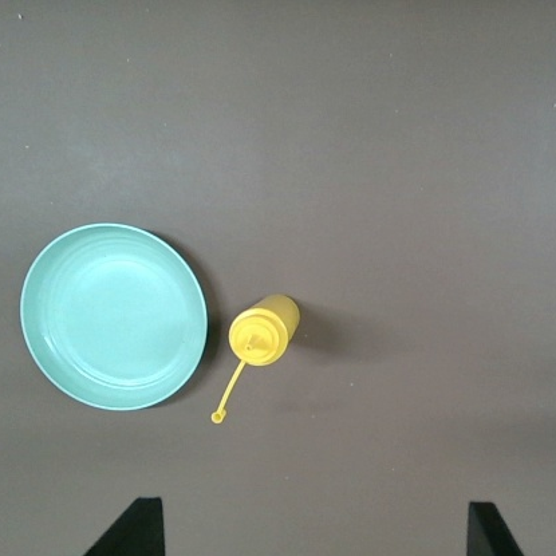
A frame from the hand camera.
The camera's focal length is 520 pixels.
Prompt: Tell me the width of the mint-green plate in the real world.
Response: 19.8 cm.

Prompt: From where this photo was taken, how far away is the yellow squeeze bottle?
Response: 40.8 cm.

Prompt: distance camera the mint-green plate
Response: 56.1 cm.

